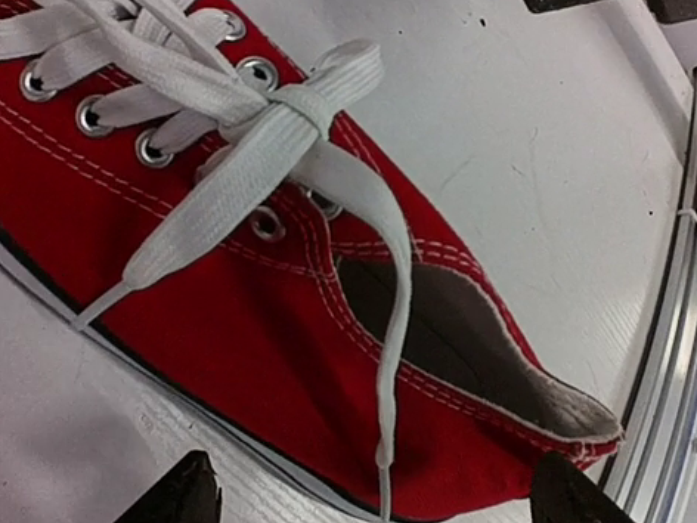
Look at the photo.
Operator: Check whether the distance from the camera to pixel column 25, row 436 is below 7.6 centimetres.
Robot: no
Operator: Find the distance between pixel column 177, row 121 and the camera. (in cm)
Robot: Close to 10.2 centimetres.
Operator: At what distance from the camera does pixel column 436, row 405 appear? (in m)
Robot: 0.122 metres or so.
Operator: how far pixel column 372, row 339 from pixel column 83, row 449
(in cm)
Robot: Roughly 8.3 centimetres in a straight line.
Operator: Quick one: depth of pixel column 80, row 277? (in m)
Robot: 0.098 metres or so.
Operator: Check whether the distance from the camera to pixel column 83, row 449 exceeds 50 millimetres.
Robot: yes
